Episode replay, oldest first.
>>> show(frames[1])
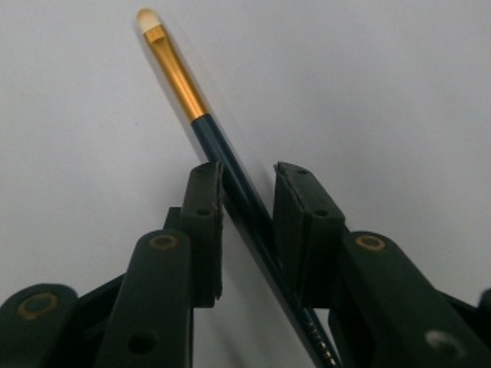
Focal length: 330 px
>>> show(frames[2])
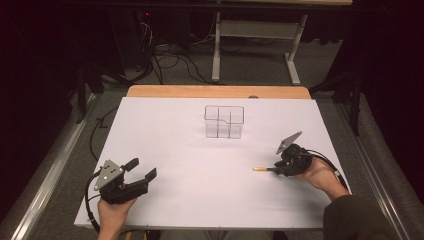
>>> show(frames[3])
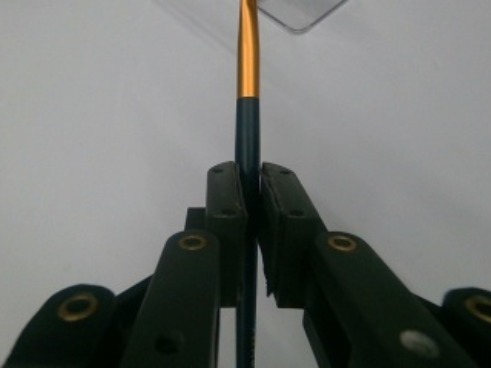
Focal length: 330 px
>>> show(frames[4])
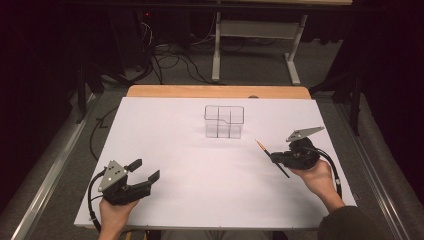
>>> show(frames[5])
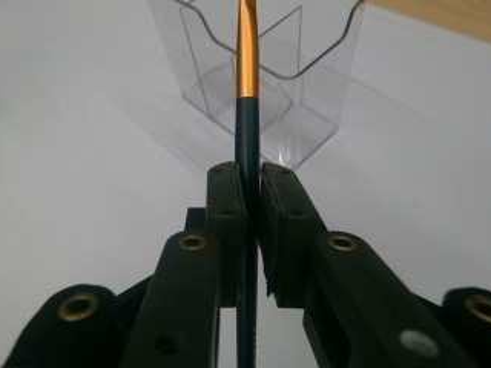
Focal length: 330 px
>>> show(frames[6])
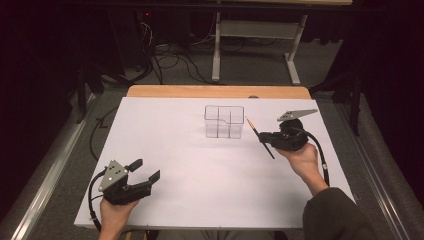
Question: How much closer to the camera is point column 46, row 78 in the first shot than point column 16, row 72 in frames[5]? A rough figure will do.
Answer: 225 millimeters

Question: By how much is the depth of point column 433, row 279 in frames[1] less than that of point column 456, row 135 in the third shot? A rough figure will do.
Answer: 66 millimeters

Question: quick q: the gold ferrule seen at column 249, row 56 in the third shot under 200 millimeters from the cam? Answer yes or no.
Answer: yes

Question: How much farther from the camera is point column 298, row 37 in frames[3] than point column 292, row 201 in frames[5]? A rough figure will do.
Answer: 143 millimeters

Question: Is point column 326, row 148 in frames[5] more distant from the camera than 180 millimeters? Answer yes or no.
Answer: yes

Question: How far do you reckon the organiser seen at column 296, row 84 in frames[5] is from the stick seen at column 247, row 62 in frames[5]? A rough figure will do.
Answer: approximately 83 millimeters

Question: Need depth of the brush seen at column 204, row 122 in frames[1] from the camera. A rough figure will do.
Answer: approximately 112 millimeters

